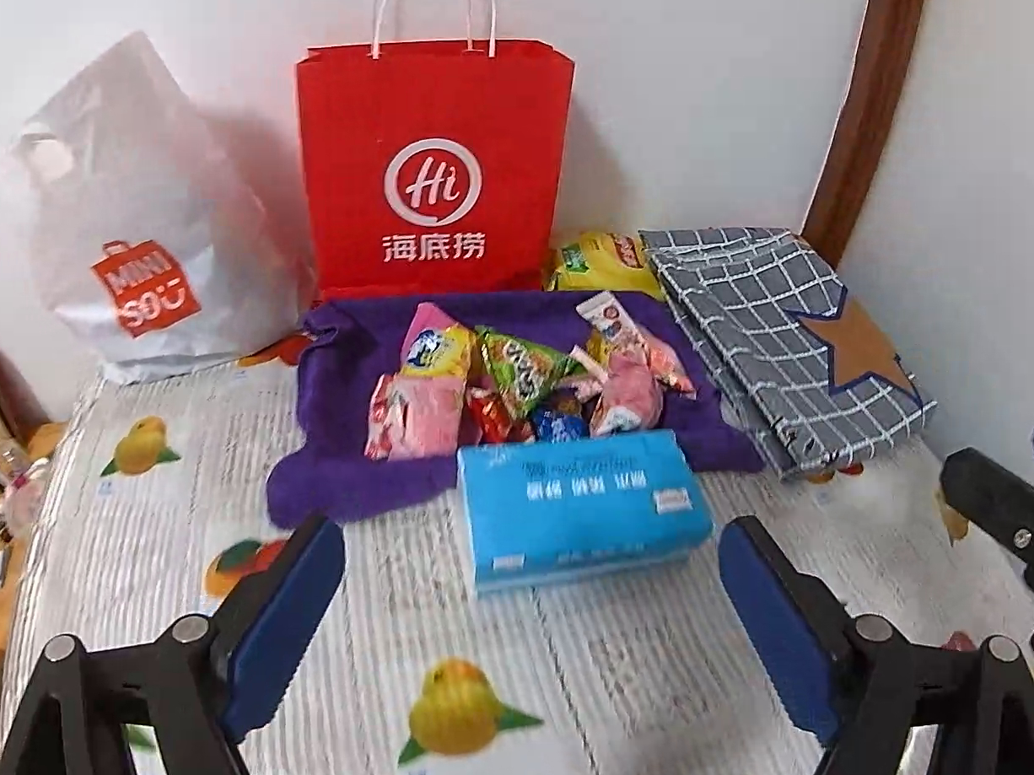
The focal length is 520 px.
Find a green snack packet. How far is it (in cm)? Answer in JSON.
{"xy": [524, 370], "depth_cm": 38.4}
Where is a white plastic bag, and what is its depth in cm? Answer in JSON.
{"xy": [153, 256], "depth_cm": 33.9}
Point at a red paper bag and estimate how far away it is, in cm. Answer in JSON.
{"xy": [430, 146], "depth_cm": 39.9}
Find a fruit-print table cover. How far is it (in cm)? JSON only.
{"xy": [519, 740], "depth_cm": 24.5}
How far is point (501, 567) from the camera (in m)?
0.283
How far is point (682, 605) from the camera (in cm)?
32.0
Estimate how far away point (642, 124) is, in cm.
54.2
